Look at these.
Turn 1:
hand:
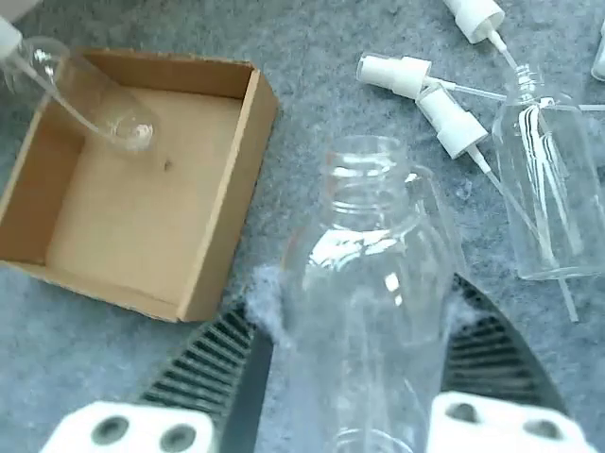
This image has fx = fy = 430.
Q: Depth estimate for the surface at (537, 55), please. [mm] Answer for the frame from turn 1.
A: 255
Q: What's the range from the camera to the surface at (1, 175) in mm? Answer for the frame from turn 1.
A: 345
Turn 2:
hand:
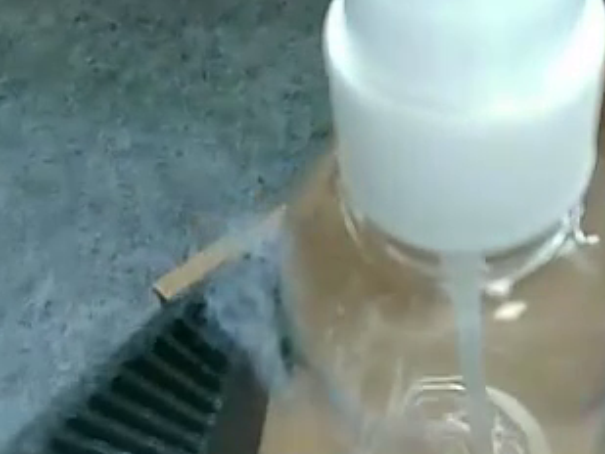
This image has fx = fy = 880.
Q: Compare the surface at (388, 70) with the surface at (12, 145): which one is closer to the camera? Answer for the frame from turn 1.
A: surface at (388, 70)
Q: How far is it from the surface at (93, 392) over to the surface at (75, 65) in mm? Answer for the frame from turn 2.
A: 204
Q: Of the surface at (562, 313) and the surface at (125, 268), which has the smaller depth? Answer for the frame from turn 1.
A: surface at (562, 313)
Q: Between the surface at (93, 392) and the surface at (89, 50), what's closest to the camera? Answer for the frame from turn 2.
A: surface at (93, 392)
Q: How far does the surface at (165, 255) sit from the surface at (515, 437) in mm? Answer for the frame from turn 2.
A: 142
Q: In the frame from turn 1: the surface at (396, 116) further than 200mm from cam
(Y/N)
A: Y
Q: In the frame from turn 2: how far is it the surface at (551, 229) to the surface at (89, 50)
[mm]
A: 226
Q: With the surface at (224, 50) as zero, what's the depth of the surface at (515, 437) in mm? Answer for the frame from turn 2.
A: -162
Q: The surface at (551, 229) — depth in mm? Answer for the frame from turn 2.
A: 95
